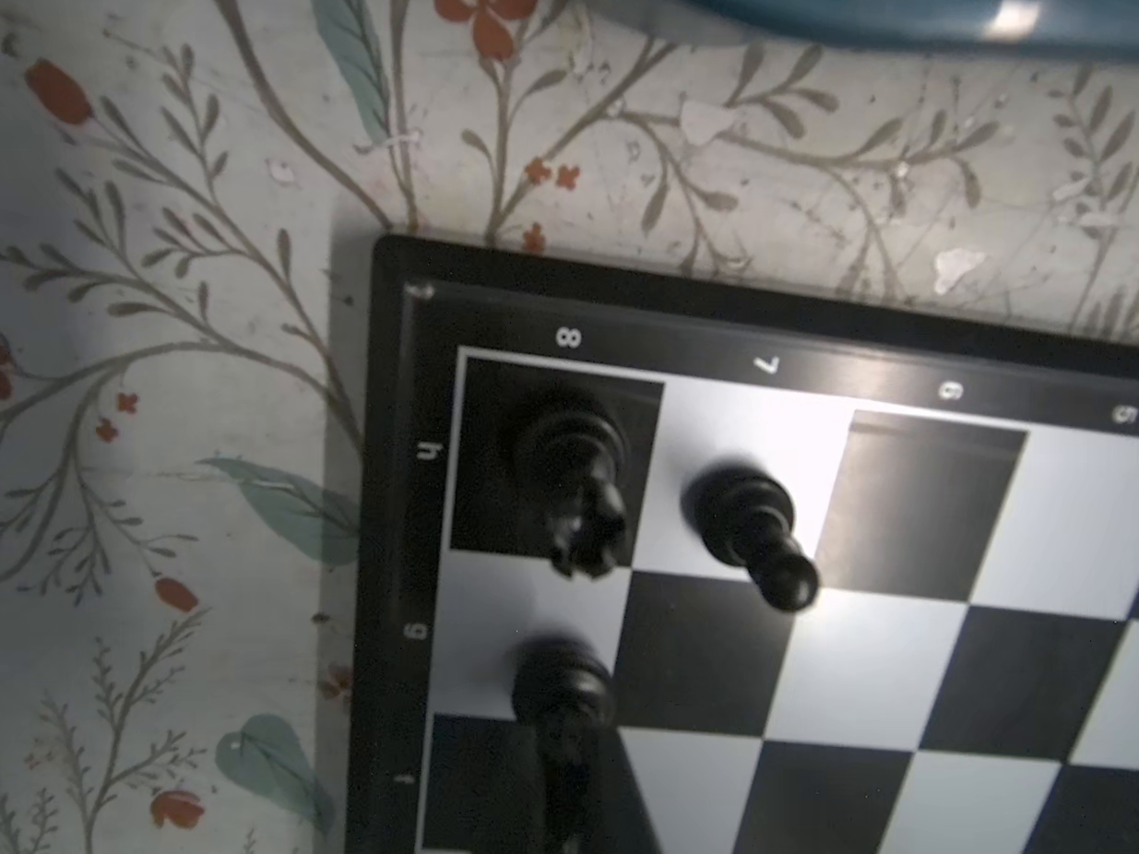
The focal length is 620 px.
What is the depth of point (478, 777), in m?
0.119
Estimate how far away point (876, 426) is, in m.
0.103
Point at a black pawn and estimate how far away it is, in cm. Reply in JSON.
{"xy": [741, 509], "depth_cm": 9.8}
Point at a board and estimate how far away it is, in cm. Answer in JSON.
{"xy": [1055, 743], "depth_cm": 12.4}
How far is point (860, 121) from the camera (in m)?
0.104
